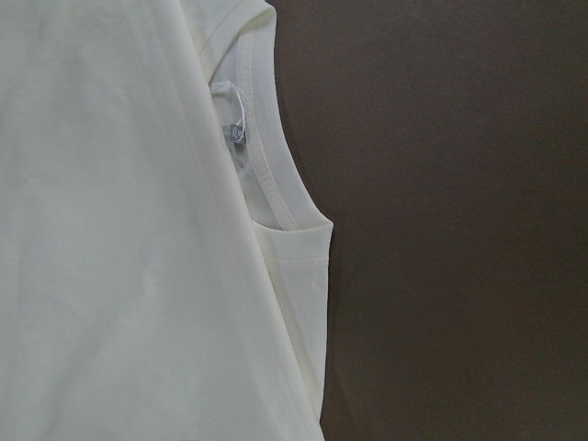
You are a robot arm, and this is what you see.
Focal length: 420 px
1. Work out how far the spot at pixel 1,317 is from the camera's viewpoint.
It's 35.9 cm away.
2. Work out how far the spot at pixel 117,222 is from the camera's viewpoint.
It's 33.3 cm away.
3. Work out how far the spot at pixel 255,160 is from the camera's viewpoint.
It's 30.4 cm away.
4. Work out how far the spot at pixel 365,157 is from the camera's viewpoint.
It's 28.3 cm away.
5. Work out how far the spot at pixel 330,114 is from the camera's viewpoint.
It's 29.3 cm away.
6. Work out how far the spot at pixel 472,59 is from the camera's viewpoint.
It's 27.1 cm away.
